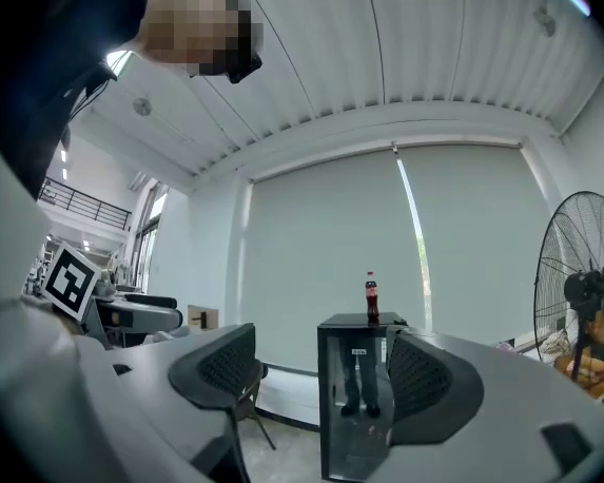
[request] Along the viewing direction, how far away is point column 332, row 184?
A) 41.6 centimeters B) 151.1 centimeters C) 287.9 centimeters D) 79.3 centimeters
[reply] B
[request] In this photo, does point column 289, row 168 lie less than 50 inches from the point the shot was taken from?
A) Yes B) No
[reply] B
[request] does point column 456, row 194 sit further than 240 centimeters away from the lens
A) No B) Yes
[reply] A
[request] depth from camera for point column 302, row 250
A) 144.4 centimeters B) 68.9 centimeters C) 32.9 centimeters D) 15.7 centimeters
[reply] A
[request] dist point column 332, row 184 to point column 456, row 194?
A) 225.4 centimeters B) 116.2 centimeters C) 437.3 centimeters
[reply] B
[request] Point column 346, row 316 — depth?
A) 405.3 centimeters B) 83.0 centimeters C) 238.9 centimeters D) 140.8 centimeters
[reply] B
